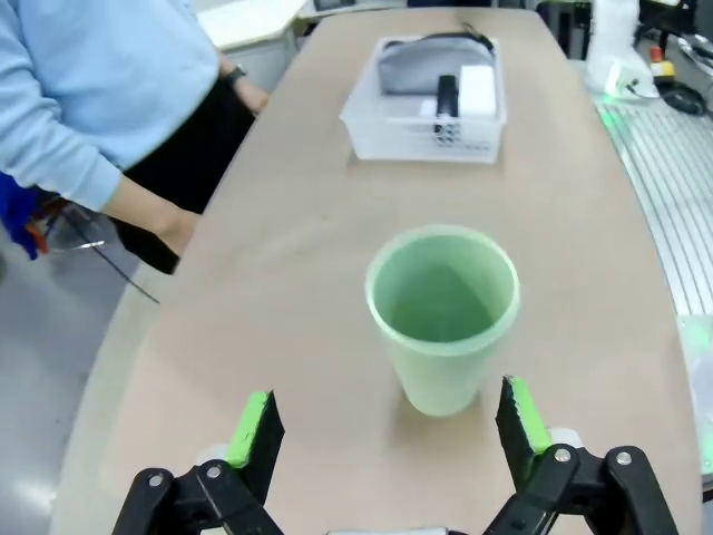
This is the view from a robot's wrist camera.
### Please give distance of the grey case at pixel (421, 66) from the basket at pixel (419, 143). I need it in cm. Roughly is fine.
~19 centimetres

### Please give distance of the surface at (153, 347) from the cup at pixel (442, 308). I need it in cm. Roughly is fine.
~33 centimetres

### Please give distance of the surface at (173, 39) from the surface at (40, 331). I need it in cm. Roughly is fine.
~180 centimetres

### Please give distance of the surface at (344, 366) from the surface at (681, 255). I need it in cm. Roughly is fine.
~59 centimetres

### Please give distance of the surface at (72, 502) from the surface at (471, 285). I need it in cm. Roughly is fine.
~171 centimetres

### Need depth of the cup at pixel (442, 308) from the camera. I need it in cm. Roughly is fine.
~31 centimetres

